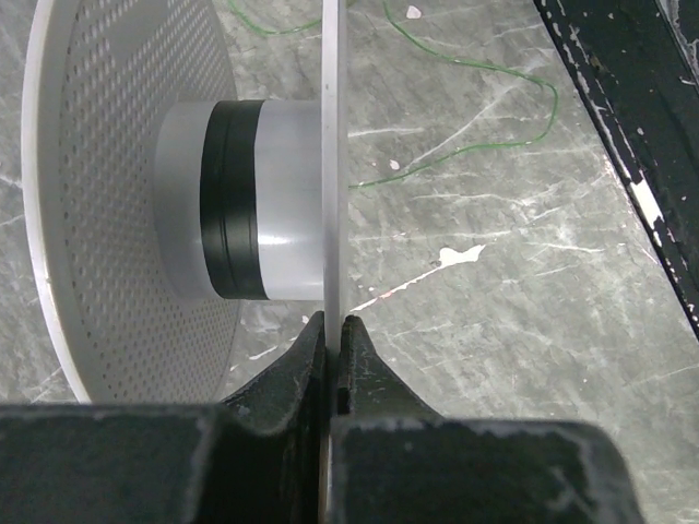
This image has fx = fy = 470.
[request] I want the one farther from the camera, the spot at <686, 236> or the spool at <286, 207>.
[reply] the spot at <686, 236>
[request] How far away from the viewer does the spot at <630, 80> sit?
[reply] 30.9 centimetres
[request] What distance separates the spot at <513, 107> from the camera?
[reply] 32.9 centimetres
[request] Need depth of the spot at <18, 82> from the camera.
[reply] 41.2 centimetres
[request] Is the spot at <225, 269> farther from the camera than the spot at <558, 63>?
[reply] nope
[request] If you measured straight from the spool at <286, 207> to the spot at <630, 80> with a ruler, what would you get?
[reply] 27.8 centimetres
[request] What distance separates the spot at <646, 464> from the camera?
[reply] 34.6 centimetres
